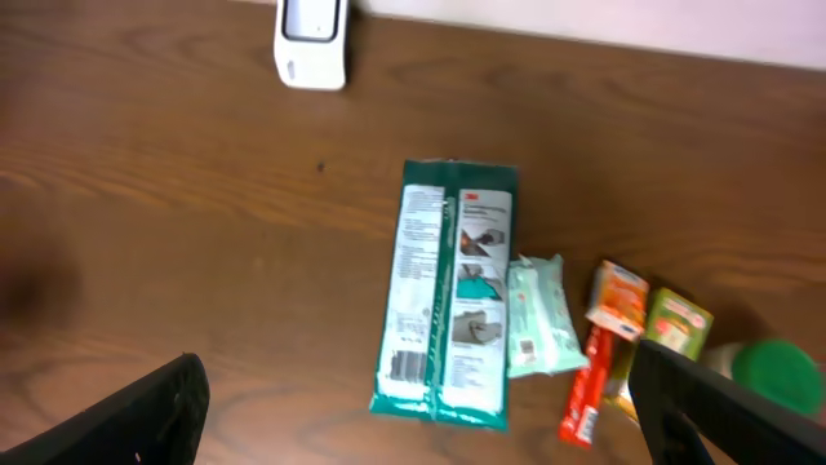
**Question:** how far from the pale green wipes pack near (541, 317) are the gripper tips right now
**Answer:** Estimated at 0.387 m.

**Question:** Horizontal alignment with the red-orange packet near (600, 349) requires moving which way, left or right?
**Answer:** Right for the red-orange packet near (600, 349).

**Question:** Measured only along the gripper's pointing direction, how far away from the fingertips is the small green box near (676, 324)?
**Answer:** Roughly 0.283 m.

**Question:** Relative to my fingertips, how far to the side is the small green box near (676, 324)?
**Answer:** Should be 0.276 m right.

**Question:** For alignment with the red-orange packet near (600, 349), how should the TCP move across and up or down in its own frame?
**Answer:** Go 0.202 m right and 0.227 m down.

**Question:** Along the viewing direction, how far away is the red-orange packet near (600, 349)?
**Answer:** I'd estimate 0.443 m.

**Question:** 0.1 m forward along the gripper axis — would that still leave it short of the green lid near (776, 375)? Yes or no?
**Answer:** yes

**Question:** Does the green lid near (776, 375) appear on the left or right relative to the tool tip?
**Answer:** My answer: right.

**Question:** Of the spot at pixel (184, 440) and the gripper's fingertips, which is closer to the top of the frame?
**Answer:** The gripper's fingertips are nearer the top of the frame than the spot at pixel (184, 440).

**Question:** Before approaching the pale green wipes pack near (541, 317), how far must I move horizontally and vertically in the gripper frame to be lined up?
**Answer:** Shift 0.140 m right and 0.200 m down.

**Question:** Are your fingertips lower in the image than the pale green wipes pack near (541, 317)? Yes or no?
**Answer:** Yes.

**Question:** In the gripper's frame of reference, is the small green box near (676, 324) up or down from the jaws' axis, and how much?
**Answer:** Move 0.197 m down.

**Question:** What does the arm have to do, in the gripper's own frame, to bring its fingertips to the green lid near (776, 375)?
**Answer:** Move 0.325 m right, 0.199 m down and 0.213 m forward.

